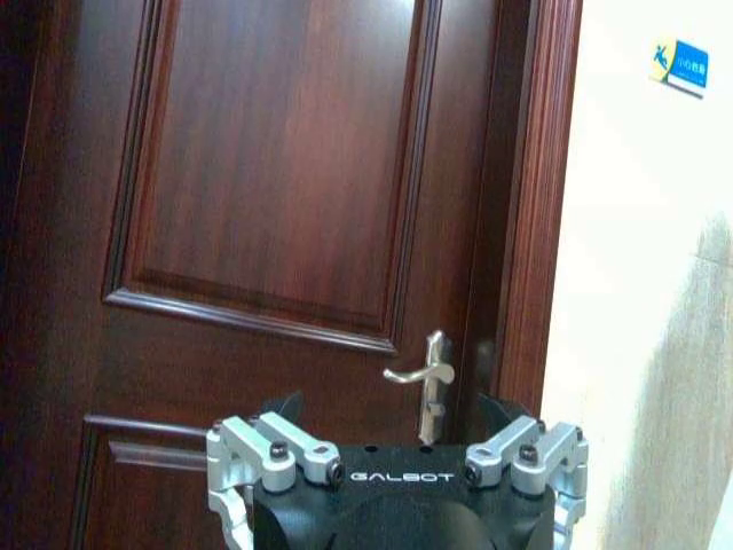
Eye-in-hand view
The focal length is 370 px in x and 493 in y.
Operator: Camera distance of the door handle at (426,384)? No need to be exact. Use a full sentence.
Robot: The door handle at (426,384) lies at roughly 62 centimetres from the camera.
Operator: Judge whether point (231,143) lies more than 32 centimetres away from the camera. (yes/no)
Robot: yes
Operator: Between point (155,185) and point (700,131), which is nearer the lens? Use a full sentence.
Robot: Point (700,131) and point (155,185) differ in depth, and the closer of them is point (155,185).
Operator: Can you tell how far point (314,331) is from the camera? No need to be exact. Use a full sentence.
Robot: The z-distance from the camera to point (314,331) is 59 centimetres.
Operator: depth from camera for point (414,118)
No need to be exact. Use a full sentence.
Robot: The depth at point (414,118) is 63 centimetres.
